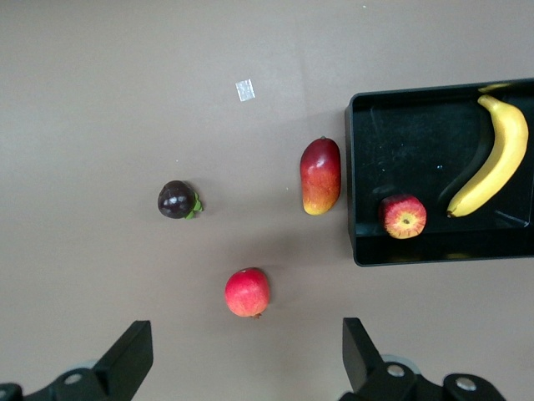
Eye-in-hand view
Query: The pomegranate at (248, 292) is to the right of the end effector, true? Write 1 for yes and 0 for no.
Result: 0
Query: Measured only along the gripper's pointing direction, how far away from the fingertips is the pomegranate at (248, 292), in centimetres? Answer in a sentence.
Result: That'd be 35.6 centimetres.
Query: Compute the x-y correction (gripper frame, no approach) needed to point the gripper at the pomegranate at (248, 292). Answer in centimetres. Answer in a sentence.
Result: It's 2.5 centimetres left and 11.4 centimetres down in the gripper's frame.
